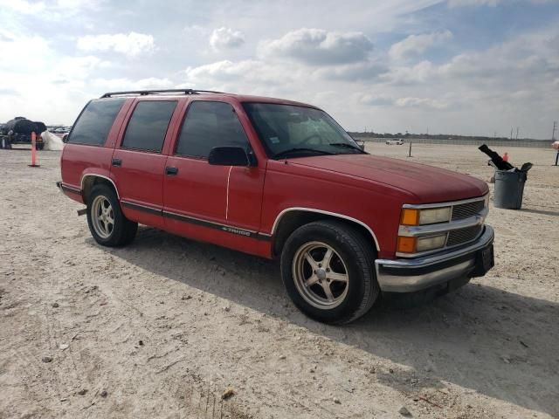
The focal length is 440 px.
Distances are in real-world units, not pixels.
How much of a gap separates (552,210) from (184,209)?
8446 mm

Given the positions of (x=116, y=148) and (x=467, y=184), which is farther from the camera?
(x=116, y=148)

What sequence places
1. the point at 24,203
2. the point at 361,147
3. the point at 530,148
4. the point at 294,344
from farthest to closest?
the point at 530,148 → the point at 24,203 → the point at 361,147 → the point at 294,344

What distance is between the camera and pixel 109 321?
11.9 ft

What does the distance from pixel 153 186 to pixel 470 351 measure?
351 cm

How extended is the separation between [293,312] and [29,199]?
296 inches

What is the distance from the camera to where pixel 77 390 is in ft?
8.87

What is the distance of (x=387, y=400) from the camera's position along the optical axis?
2.72 m

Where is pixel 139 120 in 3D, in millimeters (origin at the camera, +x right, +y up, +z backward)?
(-1678, 1072, -5227)

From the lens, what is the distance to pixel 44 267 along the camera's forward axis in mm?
4859

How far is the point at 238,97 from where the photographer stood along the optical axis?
4.41 meters

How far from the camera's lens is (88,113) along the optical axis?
6.00 metres

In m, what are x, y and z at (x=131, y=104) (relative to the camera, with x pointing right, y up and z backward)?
(-1.84, 1.31, -5.43)

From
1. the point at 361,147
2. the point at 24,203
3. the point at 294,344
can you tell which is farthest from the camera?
the point at 24,203

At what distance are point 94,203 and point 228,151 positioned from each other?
9.22ft

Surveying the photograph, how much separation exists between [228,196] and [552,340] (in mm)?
3027

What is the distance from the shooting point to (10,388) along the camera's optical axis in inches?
106

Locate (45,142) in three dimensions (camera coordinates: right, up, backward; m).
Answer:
(-14.55, 4.16, -27.19)

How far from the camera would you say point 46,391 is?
2.69 metres

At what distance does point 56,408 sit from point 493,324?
3431mm

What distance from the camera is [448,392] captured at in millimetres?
2818

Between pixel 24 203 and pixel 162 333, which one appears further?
pixel 24 203
